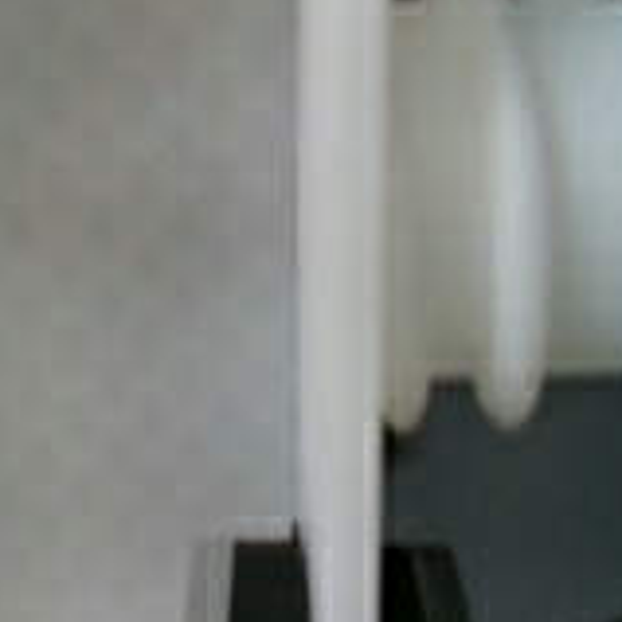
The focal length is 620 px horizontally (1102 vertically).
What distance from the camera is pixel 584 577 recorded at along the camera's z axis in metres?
0.10

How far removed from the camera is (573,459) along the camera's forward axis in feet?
0.32

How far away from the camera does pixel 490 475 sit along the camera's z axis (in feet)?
0.32

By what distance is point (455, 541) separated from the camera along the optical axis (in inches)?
3.94

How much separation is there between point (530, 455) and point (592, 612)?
0.062 feet

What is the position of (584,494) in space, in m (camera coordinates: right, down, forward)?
(0.042, 0.016, 0.098)

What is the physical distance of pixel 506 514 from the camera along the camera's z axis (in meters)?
0.10

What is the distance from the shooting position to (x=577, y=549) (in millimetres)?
100

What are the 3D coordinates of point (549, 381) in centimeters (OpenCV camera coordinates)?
(3.5, 0.6, 9.4)

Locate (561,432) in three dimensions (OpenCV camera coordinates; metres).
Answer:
(0.037, 0.010, 0.096)

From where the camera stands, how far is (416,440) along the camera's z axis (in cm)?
9.6

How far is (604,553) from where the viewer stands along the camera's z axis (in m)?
0.10

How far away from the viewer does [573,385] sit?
0.311ft
